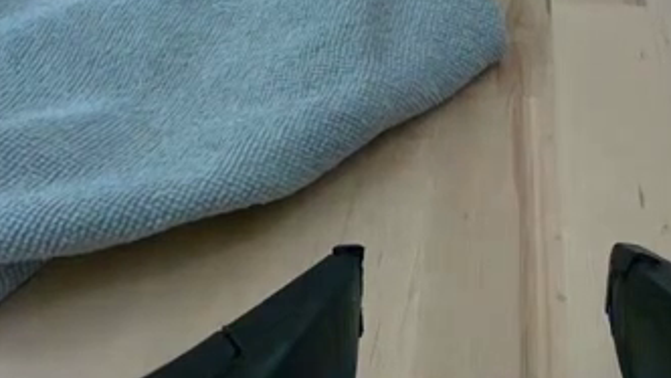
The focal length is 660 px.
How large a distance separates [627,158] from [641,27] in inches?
3.01

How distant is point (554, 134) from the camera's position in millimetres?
229

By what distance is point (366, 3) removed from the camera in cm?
23.8

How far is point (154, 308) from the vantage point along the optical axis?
20.4cm

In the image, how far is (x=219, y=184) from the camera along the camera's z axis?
19.9 centimetres

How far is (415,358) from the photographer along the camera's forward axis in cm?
18.5

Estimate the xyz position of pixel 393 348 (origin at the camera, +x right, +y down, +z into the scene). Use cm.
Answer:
(1.7, 4.5, 18.7)

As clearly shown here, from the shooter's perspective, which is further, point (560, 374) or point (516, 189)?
point (516, 189)

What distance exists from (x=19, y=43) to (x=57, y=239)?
0.110 meters

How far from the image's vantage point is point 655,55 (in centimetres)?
24.9

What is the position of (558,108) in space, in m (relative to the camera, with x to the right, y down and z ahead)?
(0.084, -0.030, 0.237)

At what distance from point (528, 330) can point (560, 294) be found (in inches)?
0.64

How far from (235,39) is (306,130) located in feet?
0.228

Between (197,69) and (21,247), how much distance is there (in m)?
0.093

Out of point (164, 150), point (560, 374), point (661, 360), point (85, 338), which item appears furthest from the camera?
point (164, 150)

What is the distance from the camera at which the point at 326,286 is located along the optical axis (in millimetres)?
90

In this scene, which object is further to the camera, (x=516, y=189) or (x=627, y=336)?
(x=516, y=189)

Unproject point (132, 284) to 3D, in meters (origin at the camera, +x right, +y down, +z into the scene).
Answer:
(-0.060, 0.029, 0.211)

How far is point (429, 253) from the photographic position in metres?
0.205

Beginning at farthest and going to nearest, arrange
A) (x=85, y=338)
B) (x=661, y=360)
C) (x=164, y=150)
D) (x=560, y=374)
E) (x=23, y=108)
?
(x=23, y=108) > (x=164, y=150) > (x=85, y=338) > (x=560, y=374) > (x=661, y=360)

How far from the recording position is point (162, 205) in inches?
7.71

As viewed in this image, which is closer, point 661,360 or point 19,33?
point 661,360

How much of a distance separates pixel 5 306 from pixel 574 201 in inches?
7.06
